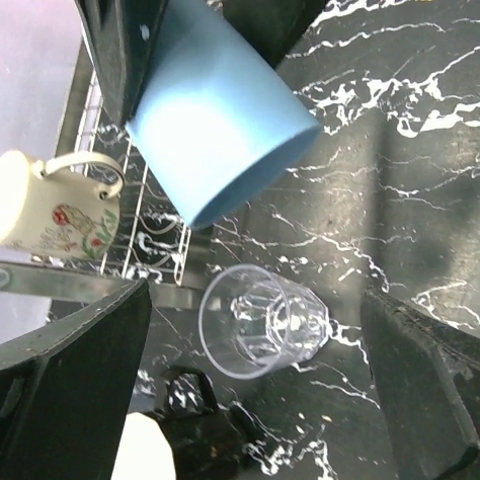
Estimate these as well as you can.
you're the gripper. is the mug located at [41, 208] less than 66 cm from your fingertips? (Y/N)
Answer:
Y
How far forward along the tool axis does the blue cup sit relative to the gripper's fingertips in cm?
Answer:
5.0
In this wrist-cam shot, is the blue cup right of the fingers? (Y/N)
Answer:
N
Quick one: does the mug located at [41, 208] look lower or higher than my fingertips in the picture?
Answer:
higher
